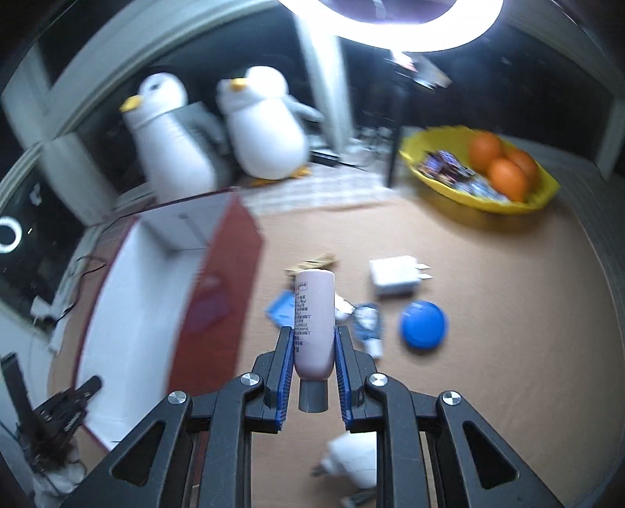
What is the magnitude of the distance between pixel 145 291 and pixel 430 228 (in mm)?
431

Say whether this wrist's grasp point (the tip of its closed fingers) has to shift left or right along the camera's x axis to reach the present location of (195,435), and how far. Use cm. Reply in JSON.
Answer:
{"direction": "left", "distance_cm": 4.1}

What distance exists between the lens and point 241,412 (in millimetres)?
63

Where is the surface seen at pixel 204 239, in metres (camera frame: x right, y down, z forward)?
(-0.160, -0.048, 0.327)

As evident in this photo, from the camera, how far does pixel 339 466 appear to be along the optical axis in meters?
0.139

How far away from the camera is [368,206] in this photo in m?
0.334

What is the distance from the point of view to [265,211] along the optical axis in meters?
0.370

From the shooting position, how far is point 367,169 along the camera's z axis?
381 mm

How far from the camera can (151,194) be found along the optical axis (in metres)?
0.511

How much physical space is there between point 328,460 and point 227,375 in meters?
0.132

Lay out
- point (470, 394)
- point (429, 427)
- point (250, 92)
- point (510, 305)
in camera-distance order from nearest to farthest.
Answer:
point (429, 427), point (470, 394), point (510, 305), point (250, 92)

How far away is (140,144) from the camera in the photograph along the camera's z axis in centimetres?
30.7

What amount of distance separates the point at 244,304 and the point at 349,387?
0.216 metres

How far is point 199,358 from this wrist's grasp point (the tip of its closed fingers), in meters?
0.120

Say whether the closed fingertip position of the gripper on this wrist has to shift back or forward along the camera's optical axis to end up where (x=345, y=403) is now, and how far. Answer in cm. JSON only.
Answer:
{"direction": "back", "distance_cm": 5.7}

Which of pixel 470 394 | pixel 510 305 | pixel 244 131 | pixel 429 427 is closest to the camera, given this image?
pixel 429 427

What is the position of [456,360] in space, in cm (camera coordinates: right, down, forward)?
(14.7, 9.2, 20.5)

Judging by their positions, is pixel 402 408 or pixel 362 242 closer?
pixel 402 408

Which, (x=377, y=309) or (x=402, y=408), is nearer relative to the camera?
(x=402, y=408)

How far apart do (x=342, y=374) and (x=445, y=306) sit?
8.06 inches

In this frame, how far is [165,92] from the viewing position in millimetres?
251

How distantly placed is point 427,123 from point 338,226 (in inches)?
12.48

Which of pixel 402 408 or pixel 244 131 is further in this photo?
pixel 244 131

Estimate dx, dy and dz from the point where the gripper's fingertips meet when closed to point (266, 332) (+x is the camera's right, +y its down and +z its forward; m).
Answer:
(-0.054, 0.032, 0.133)

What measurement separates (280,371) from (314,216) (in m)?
0.282

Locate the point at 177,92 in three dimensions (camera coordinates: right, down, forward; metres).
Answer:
(-0.224, -0.295, 0.265)

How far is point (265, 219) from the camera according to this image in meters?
0.358
